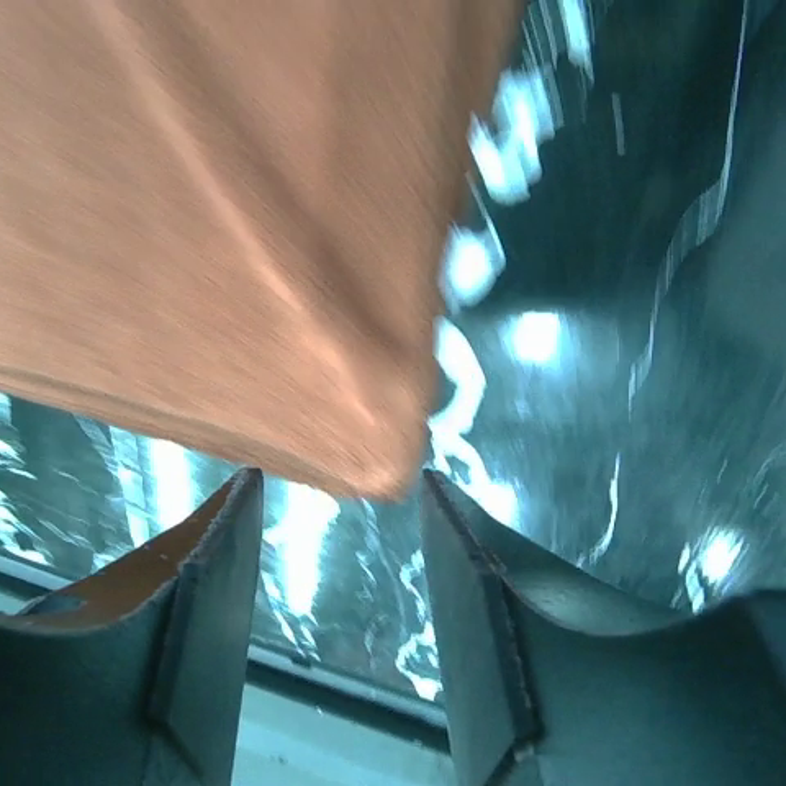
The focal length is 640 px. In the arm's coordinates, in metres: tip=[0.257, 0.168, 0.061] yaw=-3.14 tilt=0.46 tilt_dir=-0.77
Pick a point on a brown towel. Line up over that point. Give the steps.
Brown towel: pixel (153, 216)
Spot straight below the gripper: (405, 367)
Offset right in the image ≈ -0.081 m
Offset up in the image ≈ 0.039 m
Image right, in the arm's axes = (cos(yaw), sin(yaw)) = (cos(-3.14), sin(-3.14)) = (-1.000, -0.002)
Image up, in the arm's axes = (-sin(yaw), cos(yaw)) = (0.002, -1.000)
Move = offset right × image right + offset up × image up = -0.081 × (-1.000, -0.002) + 0.039 × (0.002, -1.000) = (0.081, -0.039) m
New position = tip + move = (0.257, 0.168) + (0.081, -0.039) = (0.338, 0.129) m
Length of the move = √(0.081² + (-0.039)²) = 0.090 m
Already lined up (within 0.02 m)? 0.090 ≥ 0.02, so no
